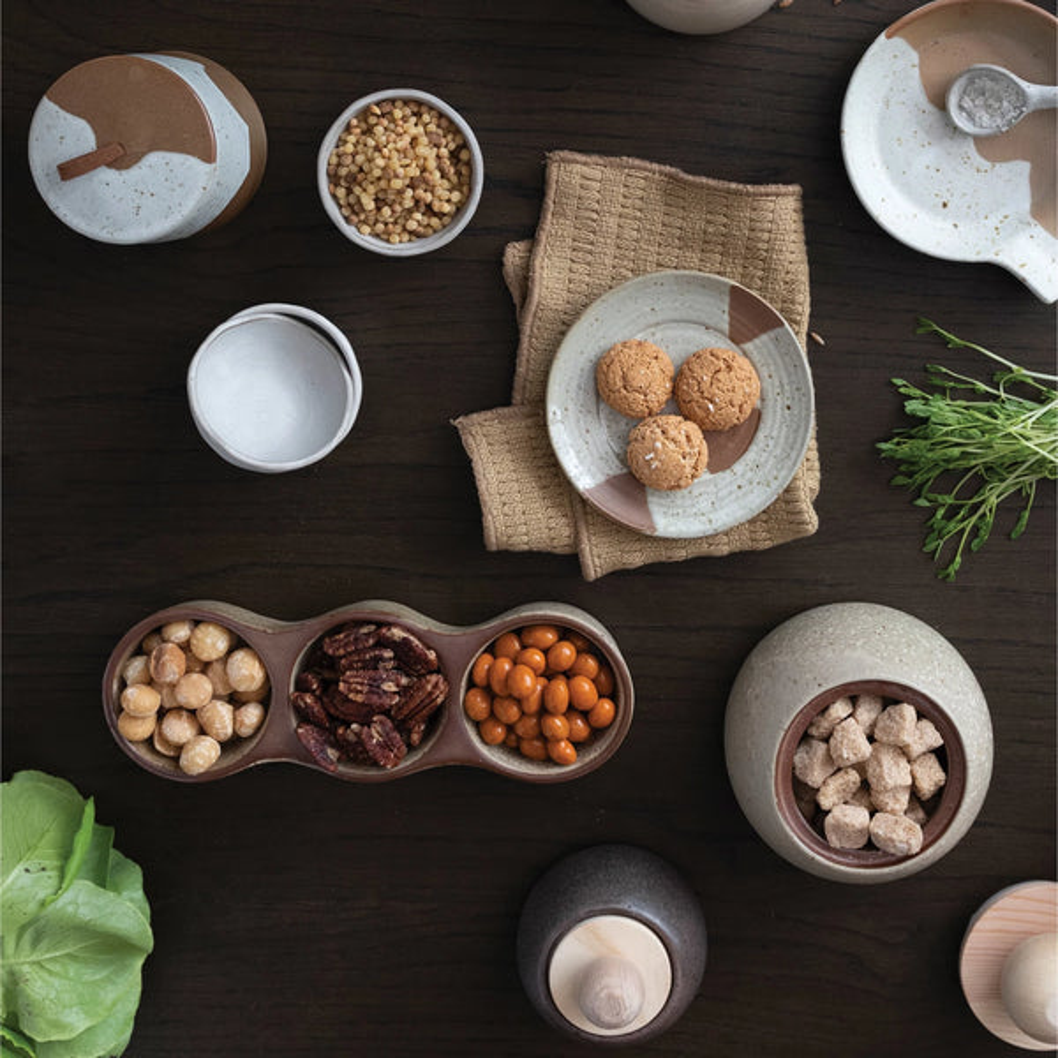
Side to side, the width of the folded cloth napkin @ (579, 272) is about 187 mm.
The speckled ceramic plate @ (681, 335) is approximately 150 mm in width.
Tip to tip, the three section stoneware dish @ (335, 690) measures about 289 mm.
